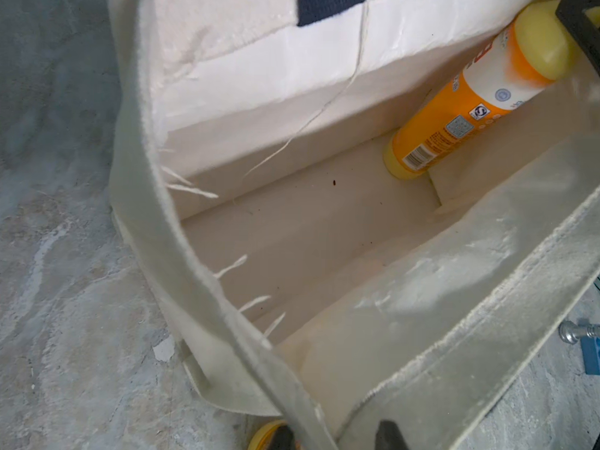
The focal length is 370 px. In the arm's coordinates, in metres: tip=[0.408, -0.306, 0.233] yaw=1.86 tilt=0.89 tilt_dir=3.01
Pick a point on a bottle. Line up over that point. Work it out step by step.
Bottle: pixel (529, 54)
Spot straight below the gripper: (201, 382)
Error right in the image ≈ 0.162 m
Error up in the image ≈ 0.198 m
Image right, in the arm's axes = (cos(yaw), sin(yaw)) = (cos(1.86), sin(1.86)) = (-0.285, 0.958)
Image up, in the arm's axes = (-sin(yaw), cos(yaw)) = (-0.958, -0.285)
Move = error right · image right + error up · image up = 0.162 · (-0.285, 0.958) + 0.198 · (-0.958, -0.285) = (-0.236, 0.099) m
New position = tip + move = (0.408, -0.306) + (-0.236, 0.099) = (0.172, -0.207) m
Distance to move = √((-0.236)² + 0.099²) = 0.256 m
Lined up already (within 0.02 m)? 0.256 ≥ 0.02, so no
